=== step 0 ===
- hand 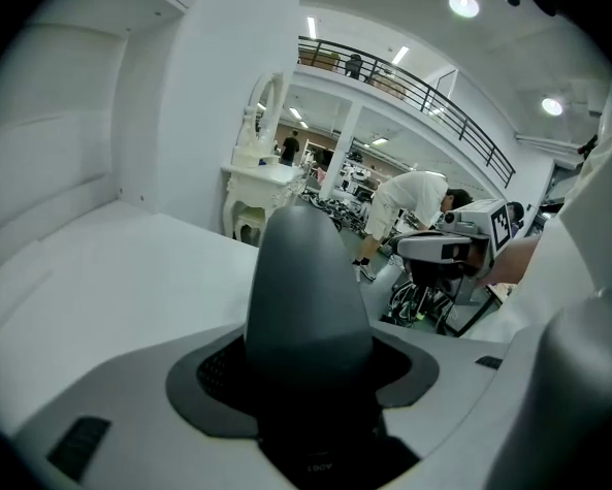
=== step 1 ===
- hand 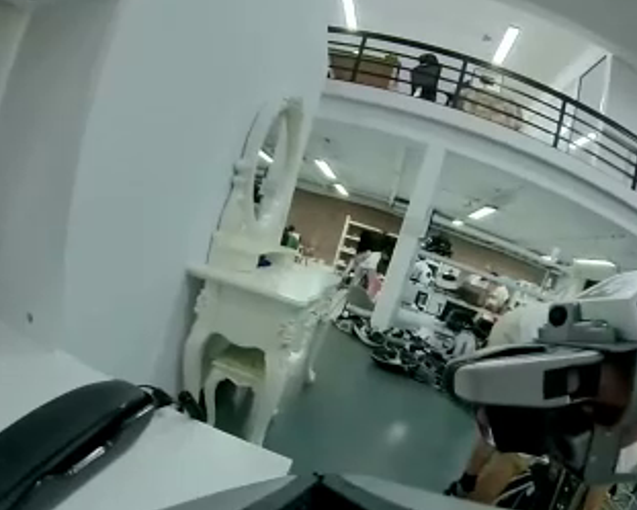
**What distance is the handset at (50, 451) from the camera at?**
14.2 centimetres

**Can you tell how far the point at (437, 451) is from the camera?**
148.2 centimetres

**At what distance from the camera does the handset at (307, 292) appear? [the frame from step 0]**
7.5 centimetres

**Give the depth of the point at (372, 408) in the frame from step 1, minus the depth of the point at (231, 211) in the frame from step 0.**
73.2 centimetres

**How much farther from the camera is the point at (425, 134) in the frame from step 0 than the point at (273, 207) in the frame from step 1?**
92.5 centimetres

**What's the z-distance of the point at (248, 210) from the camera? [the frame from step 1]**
129.8 centimetres

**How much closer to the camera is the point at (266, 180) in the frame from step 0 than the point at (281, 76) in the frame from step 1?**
37.2 centimetres

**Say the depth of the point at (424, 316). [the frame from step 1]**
375.4 centimetres

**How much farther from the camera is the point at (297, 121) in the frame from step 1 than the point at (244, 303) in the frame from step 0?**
130.5 centimetres

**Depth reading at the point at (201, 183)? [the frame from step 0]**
74.8 centimetres

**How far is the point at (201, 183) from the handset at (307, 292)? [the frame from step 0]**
96.8 centimetres

